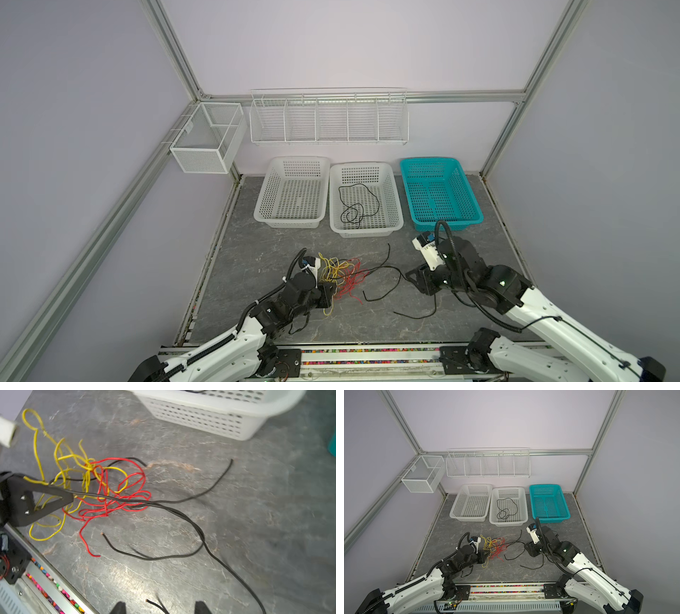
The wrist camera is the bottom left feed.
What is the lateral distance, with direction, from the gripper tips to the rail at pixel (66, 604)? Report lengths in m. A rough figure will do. Roughly 0.18 m left for the rail at pixel (66, 604).
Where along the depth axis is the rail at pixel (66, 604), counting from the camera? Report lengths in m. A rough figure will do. It's 0.32 m away.
